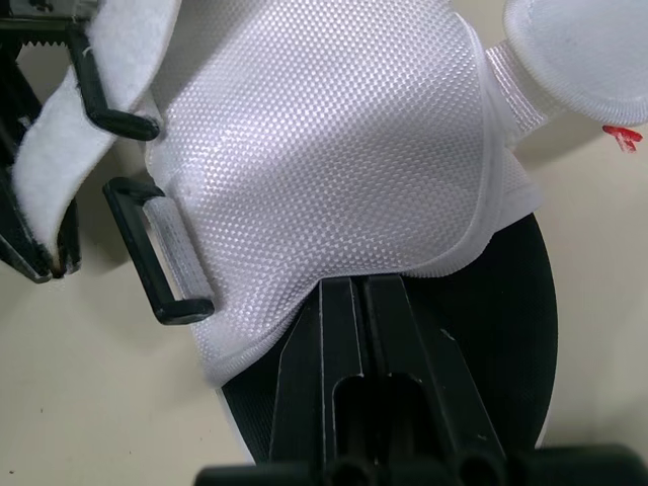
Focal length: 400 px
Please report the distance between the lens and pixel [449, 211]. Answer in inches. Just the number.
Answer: 3.4
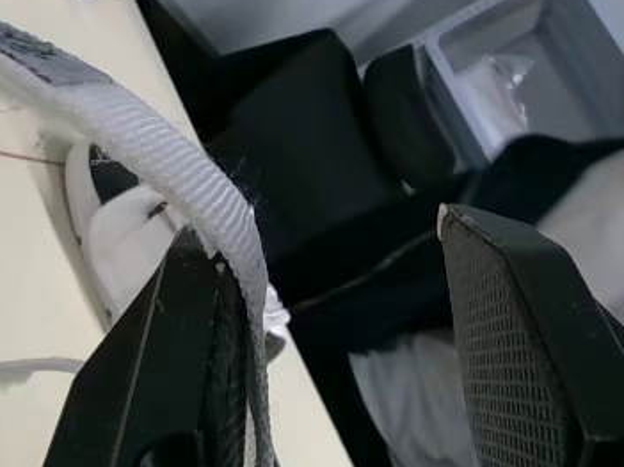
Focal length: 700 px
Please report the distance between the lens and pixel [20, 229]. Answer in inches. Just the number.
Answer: 12.5
